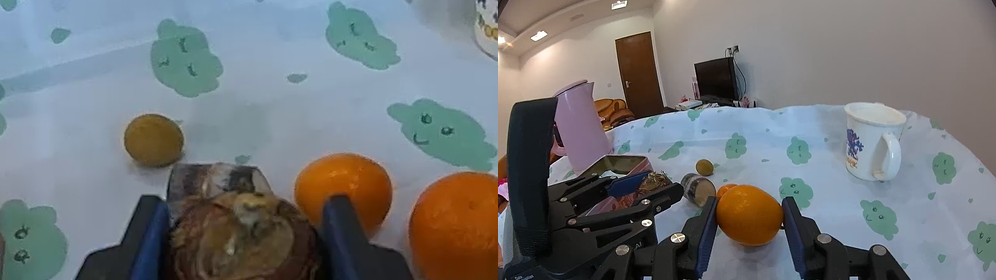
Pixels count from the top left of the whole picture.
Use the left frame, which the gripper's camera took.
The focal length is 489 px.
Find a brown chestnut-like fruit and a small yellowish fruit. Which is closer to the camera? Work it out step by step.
Brown chestnut-like fruit: at (245, 278), depth ~ 9.4 cm
Small yellowish fruit: at (152, 140), depth ~ 23.3 cm
Compare the depths: 9.4 < 23.3
Closer: brown chestnut-like fruit
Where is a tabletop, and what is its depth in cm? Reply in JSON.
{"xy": [259, 34], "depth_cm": 33.4}
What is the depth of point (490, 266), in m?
0.148
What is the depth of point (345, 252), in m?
0.093
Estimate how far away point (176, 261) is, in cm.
10.0
